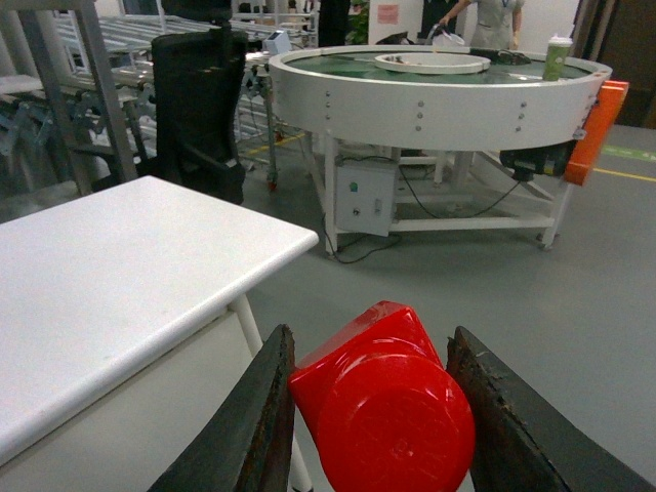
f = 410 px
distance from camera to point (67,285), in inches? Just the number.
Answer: 22.6
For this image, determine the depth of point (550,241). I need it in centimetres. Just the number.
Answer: 212.6
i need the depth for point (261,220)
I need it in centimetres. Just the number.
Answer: 73.0
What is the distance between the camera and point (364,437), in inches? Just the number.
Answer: 2.7
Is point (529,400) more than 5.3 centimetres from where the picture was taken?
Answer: yes
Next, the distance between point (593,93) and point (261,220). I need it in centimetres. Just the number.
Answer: 166.4
